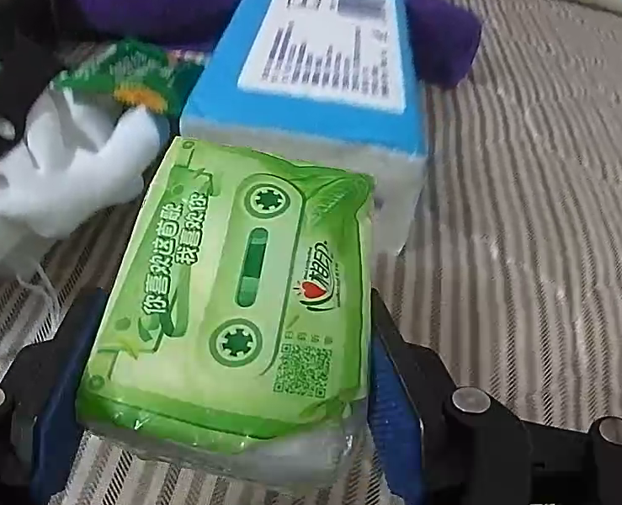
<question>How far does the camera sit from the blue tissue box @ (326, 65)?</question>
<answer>0.199 m</answer>
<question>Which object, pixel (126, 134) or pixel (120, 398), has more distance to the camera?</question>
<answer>pixel (126, 134)</answer>
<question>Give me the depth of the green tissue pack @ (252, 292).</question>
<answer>0.102 m</answer>
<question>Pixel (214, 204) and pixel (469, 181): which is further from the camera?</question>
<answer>pixel (469, 181)</answer>
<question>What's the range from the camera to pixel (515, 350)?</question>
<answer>0.193 m</answer>
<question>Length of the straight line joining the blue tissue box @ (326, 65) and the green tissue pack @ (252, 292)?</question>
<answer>0.128 m</answer>
